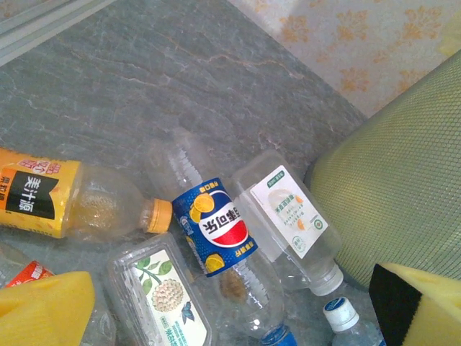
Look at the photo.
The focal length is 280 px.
[request] From the spot where the gripper fingertips meet, where is the orange label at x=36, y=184? I want three numbers in centimetres, along the camera axes x right, y down, z forward.
[reply] (-13.5, -2.7, 10.4)
